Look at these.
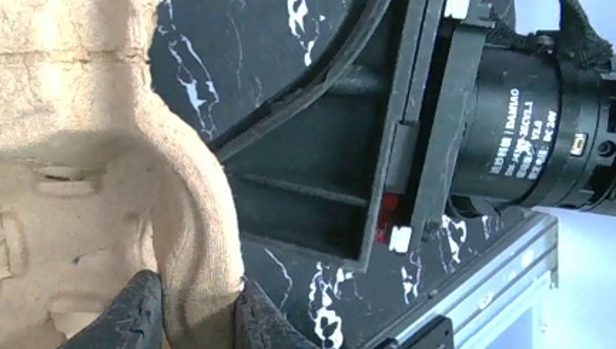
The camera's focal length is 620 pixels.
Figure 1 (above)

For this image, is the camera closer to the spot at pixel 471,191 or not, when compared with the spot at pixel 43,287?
no
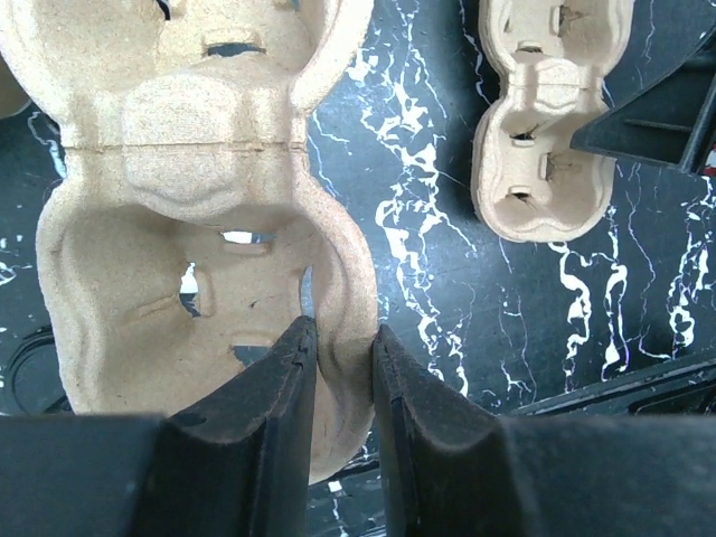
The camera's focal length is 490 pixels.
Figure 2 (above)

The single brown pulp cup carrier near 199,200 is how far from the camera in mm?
129 mm
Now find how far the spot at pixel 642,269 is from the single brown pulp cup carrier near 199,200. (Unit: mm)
433 mm
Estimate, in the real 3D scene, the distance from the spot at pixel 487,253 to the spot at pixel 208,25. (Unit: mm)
304 mm
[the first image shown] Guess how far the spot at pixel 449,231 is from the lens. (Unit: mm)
560 mm
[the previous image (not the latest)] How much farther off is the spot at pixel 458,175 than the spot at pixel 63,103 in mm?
110 mm
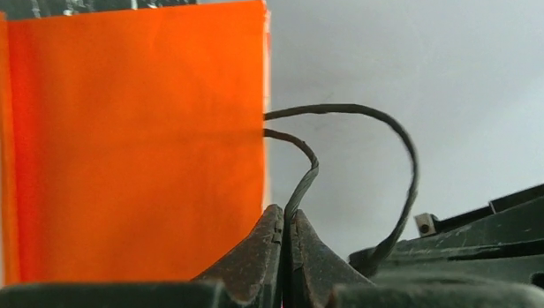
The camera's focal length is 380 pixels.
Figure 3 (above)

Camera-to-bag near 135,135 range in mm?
188 mm
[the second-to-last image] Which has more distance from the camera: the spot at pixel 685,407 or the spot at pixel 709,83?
the spot at pixel 685,407
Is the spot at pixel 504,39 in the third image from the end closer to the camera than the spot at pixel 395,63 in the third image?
yes
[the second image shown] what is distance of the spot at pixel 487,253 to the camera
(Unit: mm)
409 mm
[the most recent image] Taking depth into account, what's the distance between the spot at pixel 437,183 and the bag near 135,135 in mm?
565 mm
